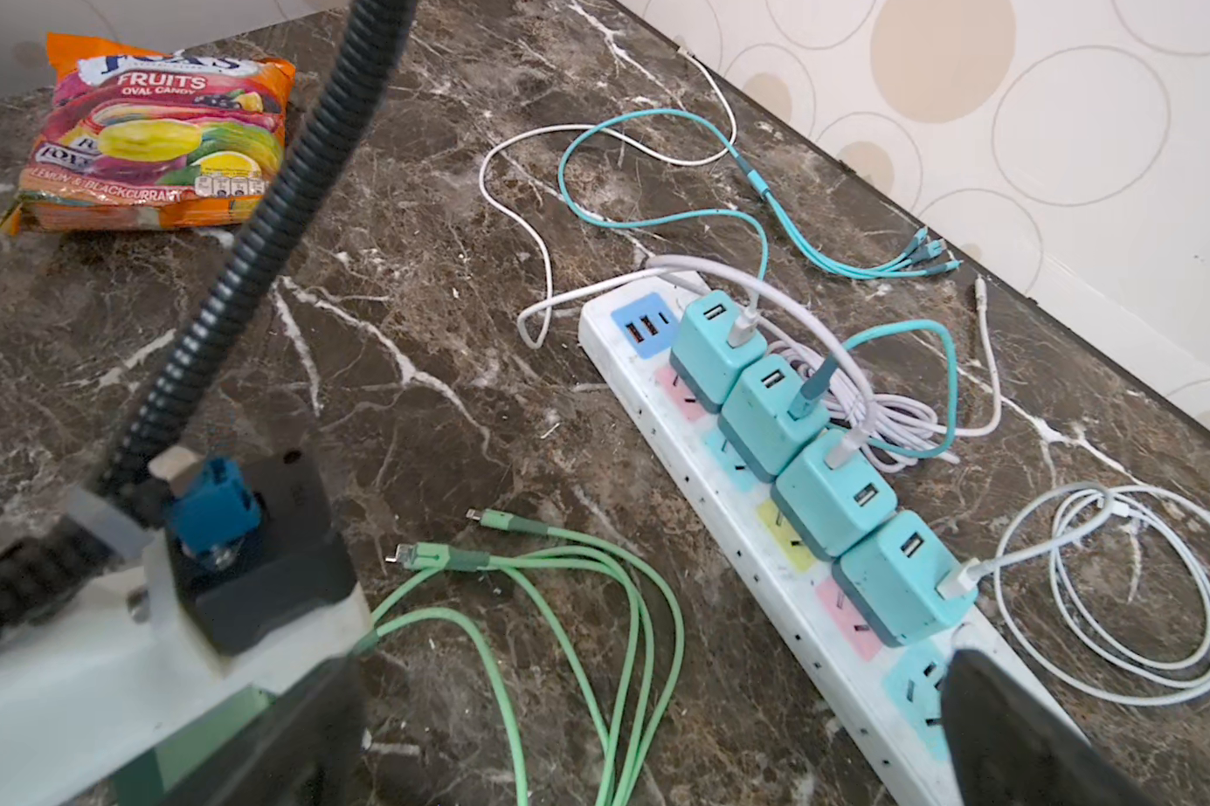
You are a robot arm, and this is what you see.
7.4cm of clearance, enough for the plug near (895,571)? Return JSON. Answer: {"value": true}
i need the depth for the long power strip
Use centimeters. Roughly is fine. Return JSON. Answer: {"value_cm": 25}
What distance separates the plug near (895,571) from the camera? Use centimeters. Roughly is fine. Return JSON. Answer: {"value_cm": 23}
